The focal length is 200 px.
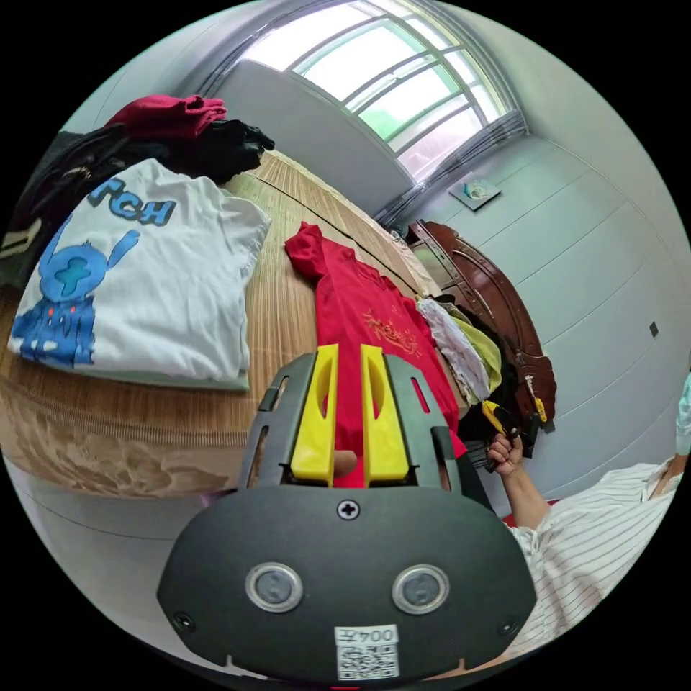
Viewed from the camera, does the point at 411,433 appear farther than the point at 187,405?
No

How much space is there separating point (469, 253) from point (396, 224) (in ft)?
3.45

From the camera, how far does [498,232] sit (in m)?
1.48

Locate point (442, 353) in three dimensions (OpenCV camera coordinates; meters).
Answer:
(0.428, 0.011, 0.883)

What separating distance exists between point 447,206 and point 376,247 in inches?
68.85

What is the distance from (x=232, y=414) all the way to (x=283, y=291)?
224 mm

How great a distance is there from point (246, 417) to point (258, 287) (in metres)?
0.20

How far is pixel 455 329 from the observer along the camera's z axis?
83.5cm

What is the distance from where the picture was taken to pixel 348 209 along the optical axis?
3.760ft

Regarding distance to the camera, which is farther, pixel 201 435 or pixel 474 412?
pixel 474 412

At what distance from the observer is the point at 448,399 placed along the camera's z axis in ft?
2.05

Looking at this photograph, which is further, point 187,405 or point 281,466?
point 187,405

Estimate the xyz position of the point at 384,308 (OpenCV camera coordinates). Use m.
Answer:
(0.105, -0.130, 0.612)

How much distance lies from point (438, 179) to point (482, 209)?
67.8cm

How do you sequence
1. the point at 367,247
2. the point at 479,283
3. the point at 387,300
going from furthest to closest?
1. the point at 479,283
2. the point at 367,247
3. the point at 387,300

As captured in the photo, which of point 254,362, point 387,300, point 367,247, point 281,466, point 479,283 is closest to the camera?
point 281,466

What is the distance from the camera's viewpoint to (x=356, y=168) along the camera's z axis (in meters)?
1.64

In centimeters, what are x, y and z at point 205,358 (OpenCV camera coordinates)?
(-13.3, 0.7, 15.9)

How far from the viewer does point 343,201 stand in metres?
1.23

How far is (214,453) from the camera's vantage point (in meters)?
0.15

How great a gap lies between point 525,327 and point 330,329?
165.8 cm

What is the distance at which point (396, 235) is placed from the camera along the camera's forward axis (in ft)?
6.09

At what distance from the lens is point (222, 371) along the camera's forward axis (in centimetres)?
16.9
